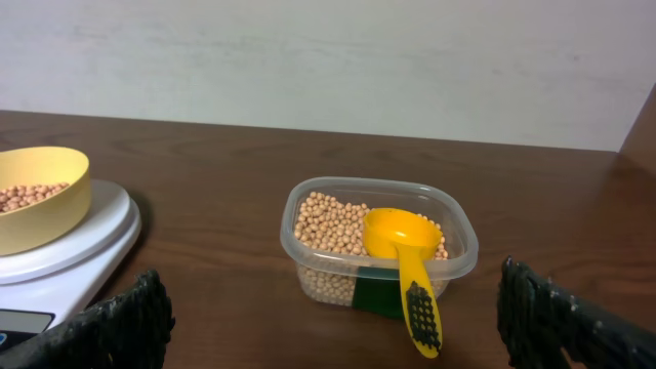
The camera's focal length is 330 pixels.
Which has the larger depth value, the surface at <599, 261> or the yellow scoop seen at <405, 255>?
The surface at <599, 261>.
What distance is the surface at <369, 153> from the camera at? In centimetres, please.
Approx. 56.0 centimetres.
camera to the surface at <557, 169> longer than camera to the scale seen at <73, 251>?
Yes.
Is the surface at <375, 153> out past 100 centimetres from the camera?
No.
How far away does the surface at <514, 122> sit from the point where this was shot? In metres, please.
Approx. 0.618 metres.
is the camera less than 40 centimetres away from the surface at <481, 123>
No.
